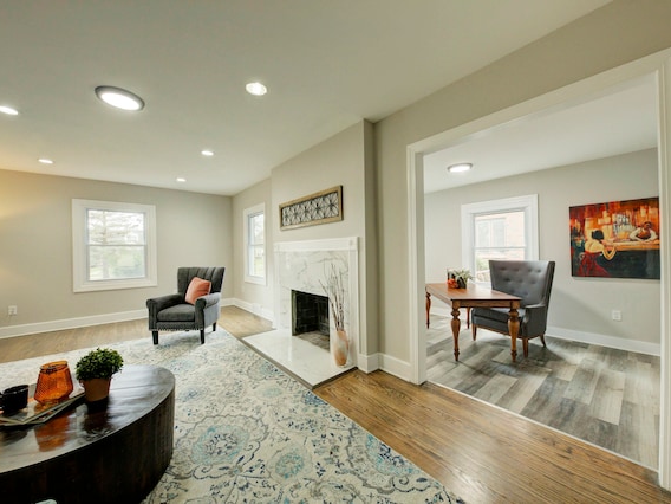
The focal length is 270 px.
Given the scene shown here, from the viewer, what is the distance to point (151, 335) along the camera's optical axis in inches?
155

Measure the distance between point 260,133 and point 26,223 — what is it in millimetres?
4093

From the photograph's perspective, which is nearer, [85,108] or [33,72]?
[33,72]

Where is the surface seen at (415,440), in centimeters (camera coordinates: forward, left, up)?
(170, -51, -119)

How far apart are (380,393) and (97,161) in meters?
4.56

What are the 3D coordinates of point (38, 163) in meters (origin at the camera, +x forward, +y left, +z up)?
(3.75, 4.06, 1.20)

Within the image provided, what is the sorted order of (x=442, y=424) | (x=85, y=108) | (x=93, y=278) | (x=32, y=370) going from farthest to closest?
(x=93, y=278), (x=32, y=370), (x=85, y=108), (x=442, y=424)

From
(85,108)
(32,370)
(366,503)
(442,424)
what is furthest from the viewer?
(32,370)

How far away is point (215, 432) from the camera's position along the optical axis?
1.82 metres

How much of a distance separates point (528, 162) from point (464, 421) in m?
3.29

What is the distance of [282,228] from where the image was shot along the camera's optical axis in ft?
12.7

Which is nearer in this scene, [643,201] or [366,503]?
[366,503]

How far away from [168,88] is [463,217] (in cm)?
446

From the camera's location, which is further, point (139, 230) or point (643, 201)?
point (139, 230)

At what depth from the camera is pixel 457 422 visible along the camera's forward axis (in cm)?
186

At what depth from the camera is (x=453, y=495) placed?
4.31 ft

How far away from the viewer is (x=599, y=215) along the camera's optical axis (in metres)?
3.36

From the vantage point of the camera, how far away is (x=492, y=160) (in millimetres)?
3402

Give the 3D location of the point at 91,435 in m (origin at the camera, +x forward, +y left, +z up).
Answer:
(1.19, 1.06, -0.80)

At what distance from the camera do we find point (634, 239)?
10.3 ft

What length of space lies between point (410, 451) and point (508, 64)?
2.55m

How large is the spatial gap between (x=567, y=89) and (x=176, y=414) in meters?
3.35

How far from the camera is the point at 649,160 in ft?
10.0
